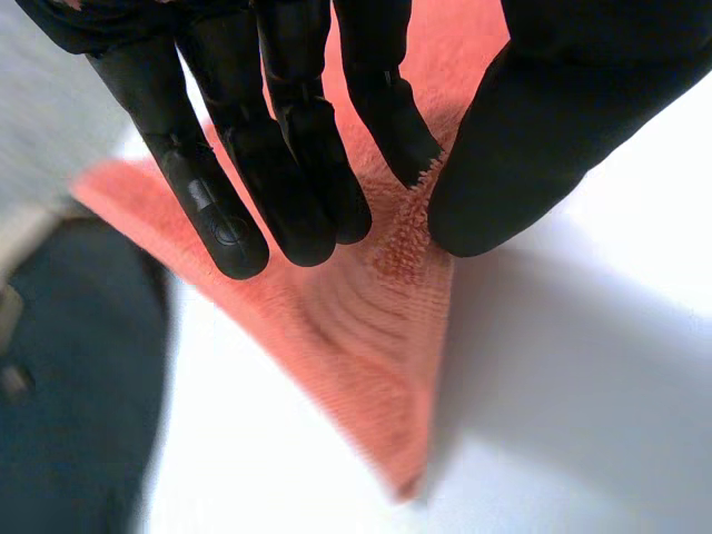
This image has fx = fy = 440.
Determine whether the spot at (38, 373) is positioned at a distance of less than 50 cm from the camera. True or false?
true
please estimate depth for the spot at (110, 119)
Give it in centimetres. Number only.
62.9
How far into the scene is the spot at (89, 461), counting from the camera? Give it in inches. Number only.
9.7
